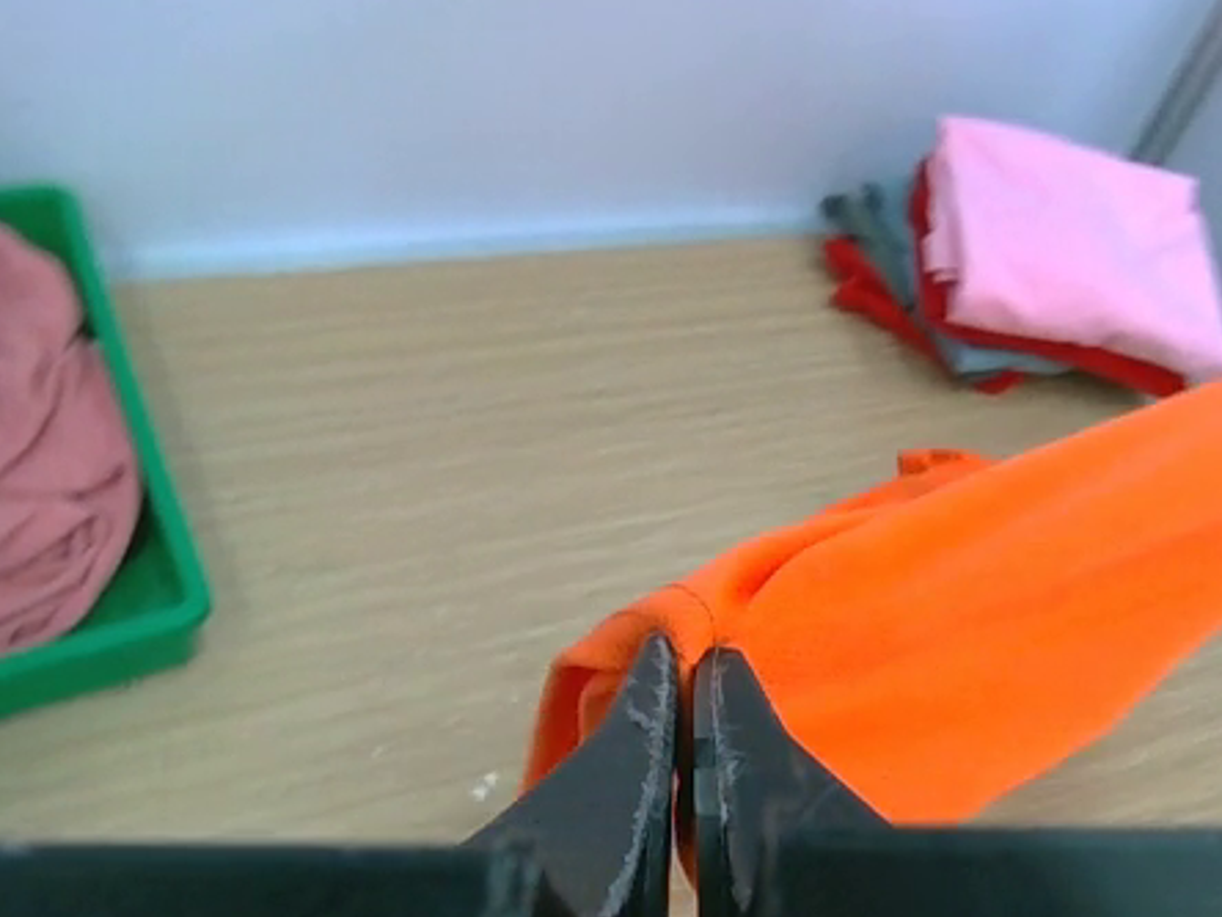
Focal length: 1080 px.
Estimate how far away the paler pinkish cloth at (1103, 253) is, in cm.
89.3
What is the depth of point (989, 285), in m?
0.79
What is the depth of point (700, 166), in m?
0.90
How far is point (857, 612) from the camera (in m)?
0.17
